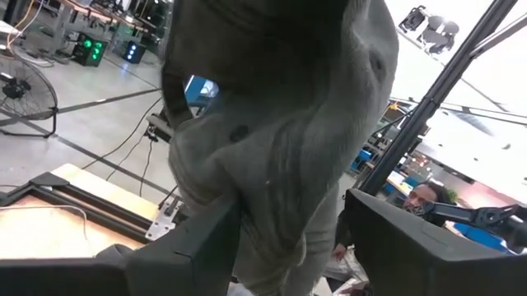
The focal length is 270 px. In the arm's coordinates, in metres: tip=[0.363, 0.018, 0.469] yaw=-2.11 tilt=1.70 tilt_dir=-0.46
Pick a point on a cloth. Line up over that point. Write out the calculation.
Cloth: pixel (297, 57)
Spot straight below the gripper: (290, 197)
Error right in the picture ≈ -0.026 m (measured parallel to the ground, though from here the point appears right of the landing spot)
Error up in the picture ≈ 0.009 m
Picture right, in the arm's axes = (cos(yaw), sin(yaw)) = (cos(-2.11), sin(-2.11)) = (-0.513, -0.858)
Picture up, in the arm's axes = (-sin(yaw), cos(yaw)) = (0.858, -0.513)
Move = error right × picture right + error up × picture up = -0.026 × (-0.513, -0.858) + 0.009 × (0.858, -0.513) = (0.021, 0.018) m
Goal = tip + move = (0.363, 0.018) + (0.021, 0.018) = (0.384, 0.036) m
Length of the move = √(0.021² + 0.018²) = 0.028 m
Lined up before the move (within 0.02 m)? 0.028 ≥ 0.02, so no
